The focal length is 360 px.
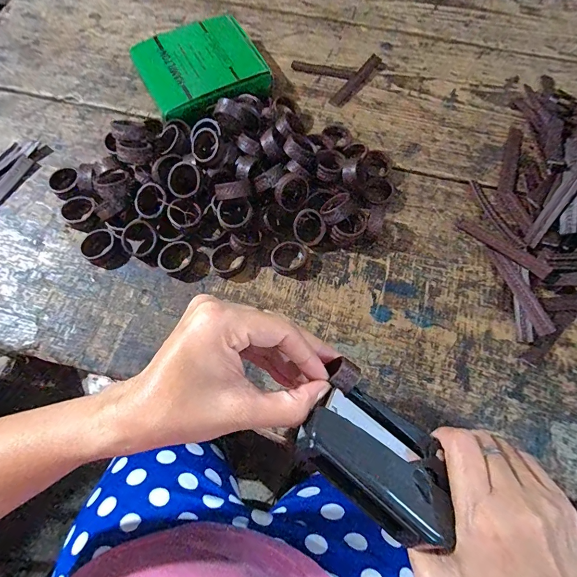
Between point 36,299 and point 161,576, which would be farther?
point 36,299

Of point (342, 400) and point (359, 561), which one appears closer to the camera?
point (342, 400)

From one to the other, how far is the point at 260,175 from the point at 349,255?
0.114m

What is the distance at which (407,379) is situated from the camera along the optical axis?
311 millimetres

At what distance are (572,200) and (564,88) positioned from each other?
8.00 inches

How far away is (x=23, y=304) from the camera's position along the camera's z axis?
0.334 m

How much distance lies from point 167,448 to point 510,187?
1.633 feet

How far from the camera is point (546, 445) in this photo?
0.294 metres

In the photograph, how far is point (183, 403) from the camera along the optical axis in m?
0.186

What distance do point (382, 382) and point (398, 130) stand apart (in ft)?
0.924

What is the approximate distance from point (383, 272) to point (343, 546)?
0.287 m

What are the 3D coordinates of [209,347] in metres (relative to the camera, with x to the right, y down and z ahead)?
(-0.041, 0.030, 0.183)

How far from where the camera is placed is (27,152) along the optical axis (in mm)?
385

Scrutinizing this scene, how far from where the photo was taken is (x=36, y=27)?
464 millimetres

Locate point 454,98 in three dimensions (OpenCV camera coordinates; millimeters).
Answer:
(198, -226, 423)

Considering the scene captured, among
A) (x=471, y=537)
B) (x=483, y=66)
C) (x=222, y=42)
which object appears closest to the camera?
(x=471, y=537)

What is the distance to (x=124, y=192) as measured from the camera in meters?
0.342

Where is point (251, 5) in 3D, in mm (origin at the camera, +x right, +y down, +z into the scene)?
(-50, -386, 484)

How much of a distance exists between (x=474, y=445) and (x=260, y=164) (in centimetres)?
28.2

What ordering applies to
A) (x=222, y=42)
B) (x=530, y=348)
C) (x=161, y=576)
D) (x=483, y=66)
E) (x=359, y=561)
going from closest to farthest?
(x=161, y=576)
(x=530, y=348)
(x=359, y=561)
(x=222, y=42)
(x=483, y=66)

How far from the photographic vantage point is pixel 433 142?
0.399 meters

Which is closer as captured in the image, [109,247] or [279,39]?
[109,247]

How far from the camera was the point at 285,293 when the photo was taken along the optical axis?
336 millimetres
